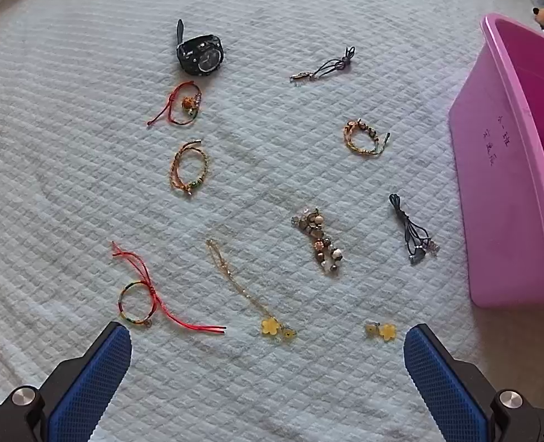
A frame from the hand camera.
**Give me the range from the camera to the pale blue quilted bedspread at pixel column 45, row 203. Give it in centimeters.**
approximately 40 cm

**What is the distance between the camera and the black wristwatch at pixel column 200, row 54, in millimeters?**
approximately 435 mm

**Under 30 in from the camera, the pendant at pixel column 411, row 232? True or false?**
true

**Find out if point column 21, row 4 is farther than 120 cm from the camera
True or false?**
false

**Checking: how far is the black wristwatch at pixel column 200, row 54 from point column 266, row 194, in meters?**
approximately 0.23 m

